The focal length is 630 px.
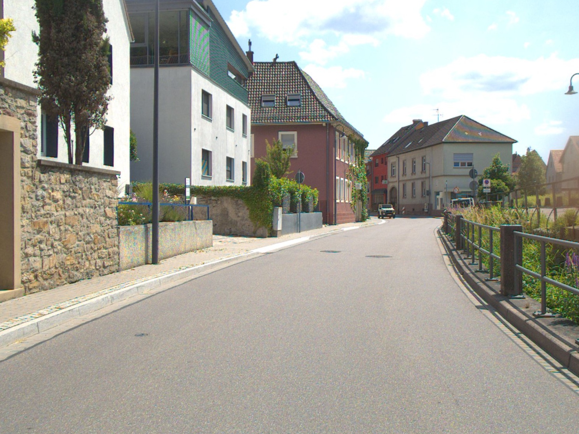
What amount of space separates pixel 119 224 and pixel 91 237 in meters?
2.56

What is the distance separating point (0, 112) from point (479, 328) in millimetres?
6875

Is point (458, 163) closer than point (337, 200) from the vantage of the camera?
No

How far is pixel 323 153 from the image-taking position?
4675 centimetres

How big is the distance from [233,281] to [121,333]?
4913 mm

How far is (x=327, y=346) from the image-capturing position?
6.83 m

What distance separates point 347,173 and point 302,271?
3917 centimetres

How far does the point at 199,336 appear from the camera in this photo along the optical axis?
721 cm

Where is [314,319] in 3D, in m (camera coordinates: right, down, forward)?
(0.33, 1.31, 8.52)

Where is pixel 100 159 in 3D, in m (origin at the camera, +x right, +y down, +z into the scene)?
(-5.54, -1.62, 18.67)

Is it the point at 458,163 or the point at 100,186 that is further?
the point at 458,163

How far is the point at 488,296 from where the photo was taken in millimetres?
10818

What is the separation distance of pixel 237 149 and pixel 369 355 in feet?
108

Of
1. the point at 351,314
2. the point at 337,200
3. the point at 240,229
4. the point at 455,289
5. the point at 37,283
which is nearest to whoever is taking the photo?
the point at 351,314

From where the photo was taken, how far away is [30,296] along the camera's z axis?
917 centimetres

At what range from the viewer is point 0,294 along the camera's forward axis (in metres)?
8.53

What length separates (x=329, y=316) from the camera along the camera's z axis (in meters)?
8.67

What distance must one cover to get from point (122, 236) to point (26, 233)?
3.68m

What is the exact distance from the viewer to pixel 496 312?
30.3 feet

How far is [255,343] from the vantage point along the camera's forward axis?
6.94m

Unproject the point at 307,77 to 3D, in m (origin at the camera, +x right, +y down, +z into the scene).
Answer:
(1.62, -11.61, 55.08)

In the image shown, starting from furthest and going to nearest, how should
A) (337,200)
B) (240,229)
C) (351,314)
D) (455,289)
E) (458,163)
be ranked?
(458,163) > (337,200) > (240,229) > (455,289) > (351,314)

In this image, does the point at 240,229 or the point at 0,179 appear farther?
the point at 240,229
